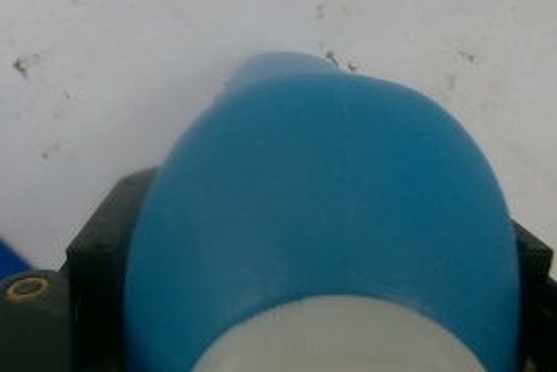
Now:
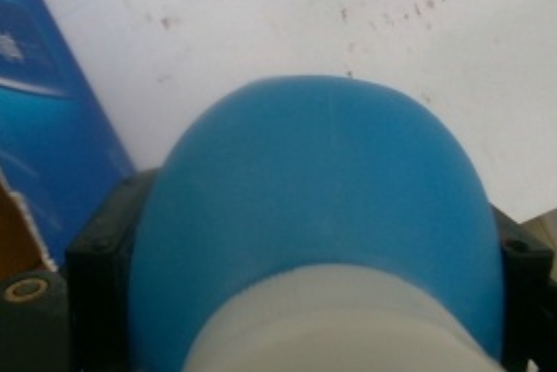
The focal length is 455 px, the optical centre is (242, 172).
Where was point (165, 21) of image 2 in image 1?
[19, 65]
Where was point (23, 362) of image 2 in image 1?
on the gripper
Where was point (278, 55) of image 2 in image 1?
[207, 61]
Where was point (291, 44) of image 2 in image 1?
[222, 38]
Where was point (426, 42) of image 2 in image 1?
out of view
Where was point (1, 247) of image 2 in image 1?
out of view
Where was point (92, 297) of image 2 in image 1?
on the gripper
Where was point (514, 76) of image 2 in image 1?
out of view
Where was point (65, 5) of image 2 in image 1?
out of view
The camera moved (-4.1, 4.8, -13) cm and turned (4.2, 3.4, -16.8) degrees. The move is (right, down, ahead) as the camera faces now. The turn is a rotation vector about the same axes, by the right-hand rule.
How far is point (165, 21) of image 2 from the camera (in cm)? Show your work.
Same point in image 1: (19, 65)
Lens distortion: small
With the camera's turn undone = (19, 65) rotated by (-4.2, -3.4, 16.8) degrees = (26, 33)
Parallax in x = 26 − 165 = -139 px
Pixels from centre = 26 − 242 = -216 px
Depth = (focal length × move right − pixels from centre × move ahead) ÷ parallax = (455 × (-4.1) − (-216) × (-13)) ÷ (-139) = (-1865.5 − 2808) ÷ (-139) = -4673.5 ÷ (-139) = 33.6 cm
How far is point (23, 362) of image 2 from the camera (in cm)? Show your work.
Same point in image 1: it moves with the camera, so can't triangulate
Depth by eye ≈ 5.6 cm
